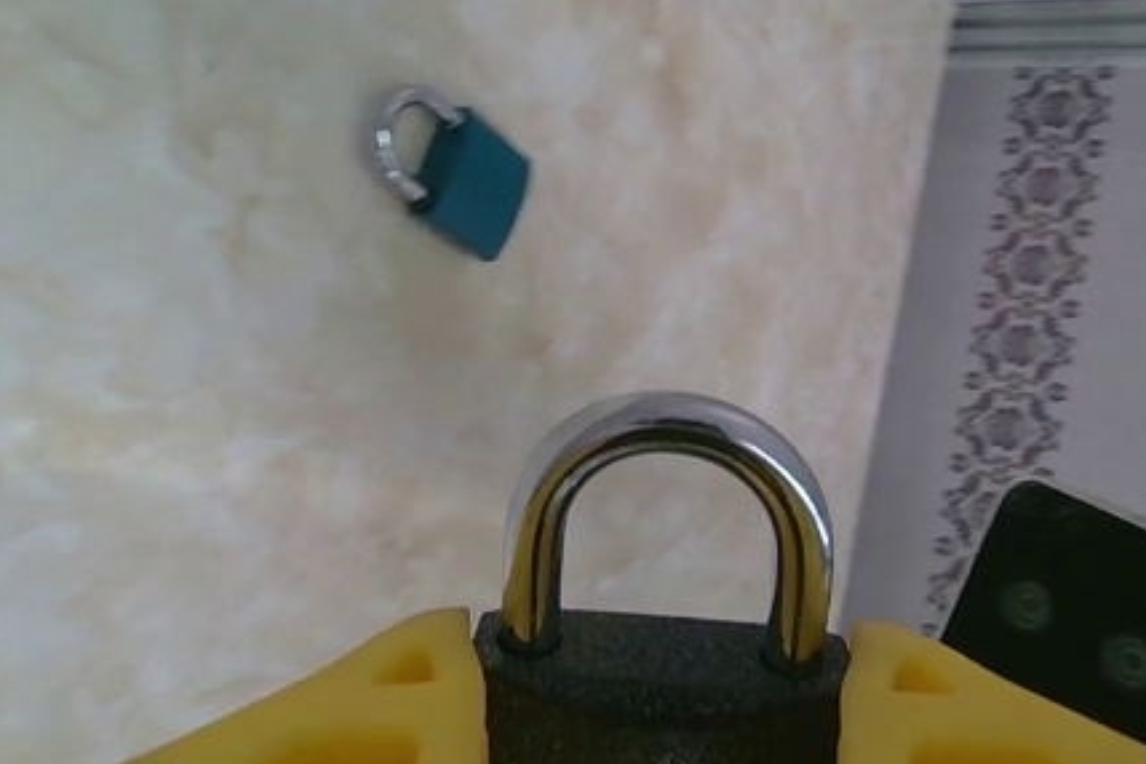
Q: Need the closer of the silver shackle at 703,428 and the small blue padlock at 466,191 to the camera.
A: The silver shackle.
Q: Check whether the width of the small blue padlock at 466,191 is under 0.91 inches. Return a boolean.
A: False
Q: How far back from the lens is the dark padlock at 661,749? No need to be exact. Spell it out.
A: Three inches.
